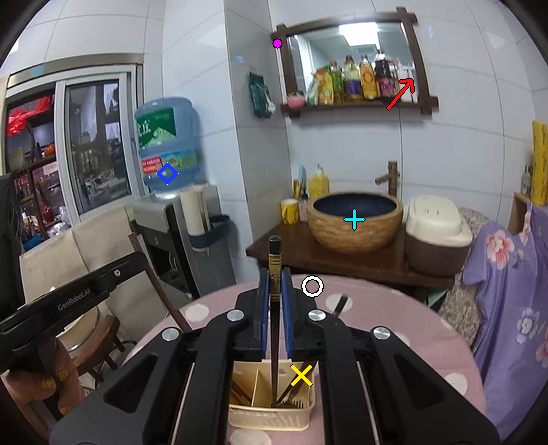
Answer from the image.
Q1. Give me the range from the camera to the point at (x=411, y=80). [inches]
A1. About 23.6 inches

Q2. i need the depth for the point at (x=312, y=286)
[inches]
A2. About 22.7 inches

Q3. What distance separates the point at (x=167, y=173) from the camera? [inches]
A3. About 28.5 inches

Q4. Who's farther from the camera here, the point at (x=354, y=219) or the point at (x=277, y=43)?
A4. The point at (x=277, y=43)

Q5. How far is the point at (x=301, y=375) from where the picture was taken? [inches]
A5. About 7.7 inches

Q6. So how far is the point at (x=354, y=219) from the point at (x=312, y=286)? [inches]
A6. About 9.4 inches

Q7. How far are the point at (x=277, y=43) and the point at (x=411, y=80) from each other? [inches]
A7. About 28.4 inches

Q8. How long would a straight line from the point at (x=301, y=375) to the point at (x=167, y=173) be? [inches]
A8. About 30.7 inches

